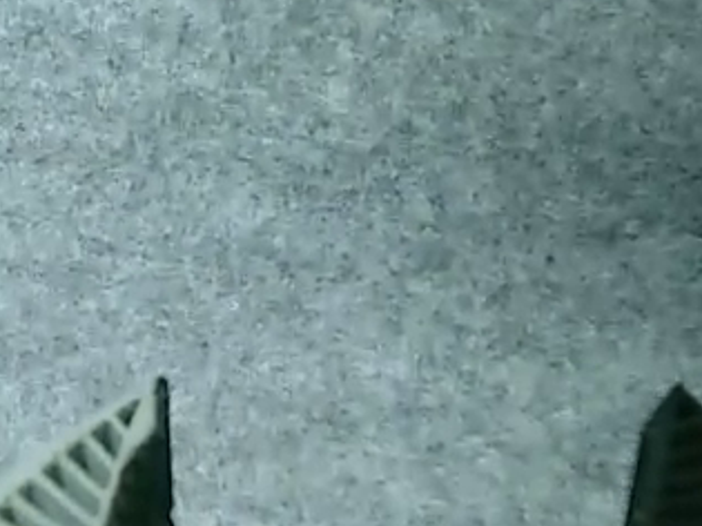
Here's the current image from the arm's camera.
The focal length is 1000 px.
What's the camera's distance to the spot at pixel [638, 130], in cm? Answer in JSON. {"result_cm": 18.0}
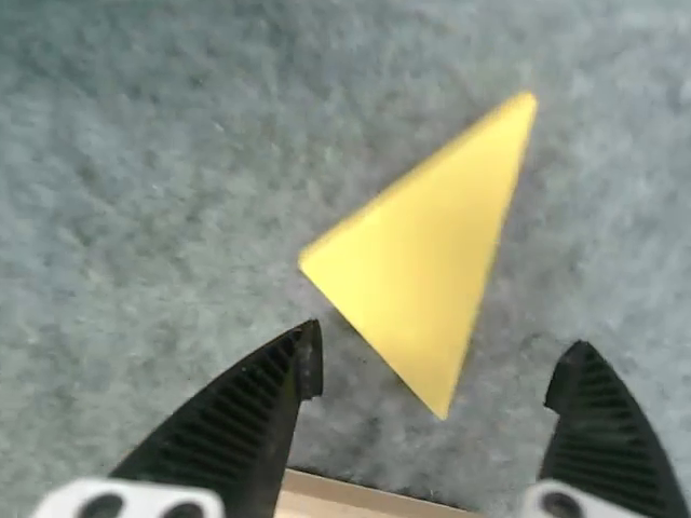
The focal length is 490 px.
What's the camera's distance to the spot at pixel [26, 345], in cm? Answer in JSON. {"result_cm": 14.0}
